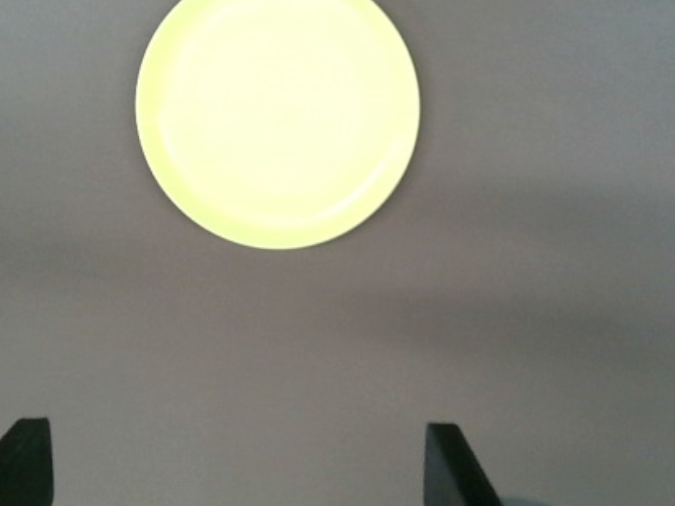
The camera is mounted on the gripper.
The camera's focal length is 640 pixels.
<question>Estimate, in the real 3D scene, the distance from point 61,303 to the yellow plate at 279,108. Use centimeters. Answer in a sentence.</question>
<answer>Measured point to point, point 61,303 and the yellow plate at 279,108 are 21.9 cm apart.</answer>
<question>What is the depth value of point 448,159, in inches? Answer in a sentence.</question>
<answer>Point 448,159 appears at a camera distance of 17.2 in.</answer>
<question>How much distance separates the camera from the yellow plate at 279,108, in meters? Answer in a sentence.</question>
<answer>The distance from the camera to the yellow plate at 279,108 is 0.423 m.</answer>
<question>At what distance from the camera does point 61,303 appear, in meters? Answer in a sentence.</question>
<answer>In camera coordinates, point 61,303 has a depth of 0.463 m.</answer>
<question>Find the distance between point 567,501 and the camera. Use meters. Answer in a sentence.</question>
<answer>From the viewpoint of this photo, point 567,501 is 0.507 m away.</answer>
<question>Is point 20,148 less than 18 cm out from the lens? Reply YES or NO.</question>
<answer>NO</answer>
